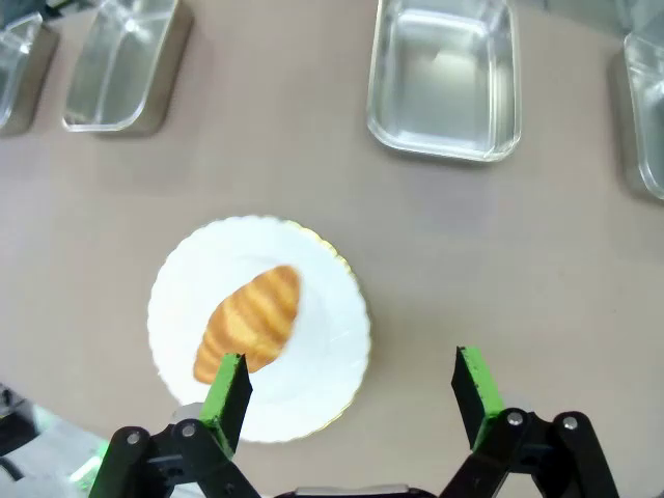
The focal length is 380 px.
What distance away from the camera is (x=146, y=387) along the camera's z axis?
0.371m

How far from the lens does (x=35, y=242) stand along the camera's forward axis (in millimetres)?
389

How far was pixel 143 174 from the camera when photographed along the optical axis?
367 millimetres

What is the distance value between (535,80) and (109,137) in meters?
0.482

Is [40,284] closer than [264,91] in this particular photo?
No

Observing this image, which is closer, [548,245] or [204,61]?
[548,245]

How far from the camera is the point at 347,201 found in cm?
34.3

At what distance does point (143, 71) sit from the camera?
364 mm

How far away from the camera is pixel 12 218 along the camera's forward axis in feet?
1.297

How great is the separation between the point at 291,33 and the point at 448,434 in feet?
1.461

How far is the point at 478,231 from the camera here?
32.8cm

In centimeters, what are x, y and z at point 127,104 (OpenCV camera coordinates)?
(-24.1, -17.9, 36.7)

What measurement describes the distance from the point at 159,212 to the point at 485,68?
369 mm

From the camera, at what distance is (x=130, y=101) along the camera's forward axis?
1.200 ft

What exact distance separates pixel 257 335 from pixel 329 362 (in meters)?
0.073

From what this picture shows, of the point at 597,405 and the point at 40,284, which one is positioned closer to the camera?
the point at 597,405

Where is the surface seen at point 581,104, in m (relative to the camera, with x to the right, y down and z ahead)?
(0.265, -0.163, 0.313)

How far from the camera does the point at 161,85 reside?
334 millimetres

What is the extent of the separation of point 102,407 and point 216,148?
13.62 inches

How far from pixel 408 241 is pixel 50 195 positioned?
1.458 ft

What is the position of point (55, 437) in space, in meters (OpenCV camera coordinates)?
(-0.440, 0.286, 0.426)
